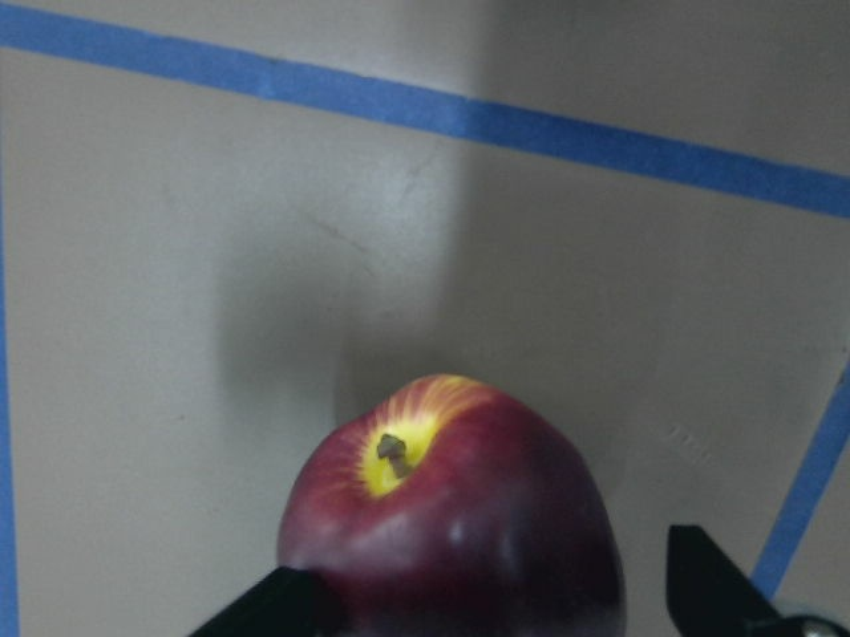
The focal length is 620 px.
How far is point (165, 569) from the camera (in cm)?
19.7
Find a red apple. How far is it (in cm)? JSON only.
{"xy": [446, 516], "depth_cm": 12.2}
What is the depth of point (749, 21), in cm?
14.1
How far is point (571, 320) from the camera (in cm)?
16.6
